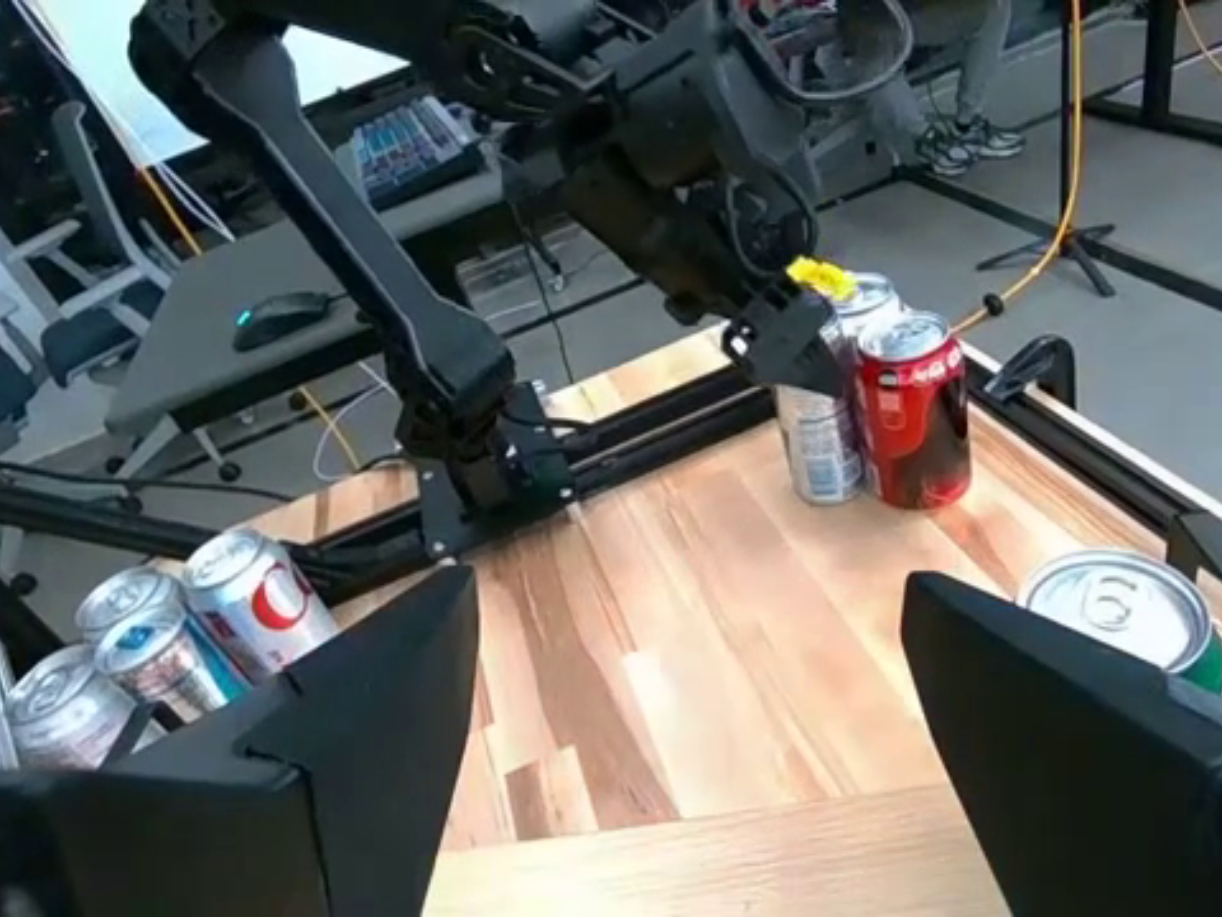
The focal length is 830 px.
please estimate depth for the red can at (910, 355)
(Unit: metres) around 0.489 m
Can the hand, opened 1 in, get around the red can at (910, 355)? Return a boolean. false
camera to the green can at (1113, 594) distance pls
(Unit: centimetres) around 26.3 cm
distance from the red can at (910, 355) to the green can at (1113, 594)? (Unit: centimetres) around 24.9 cm
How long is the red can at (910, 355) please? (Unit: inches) around 5.0 in
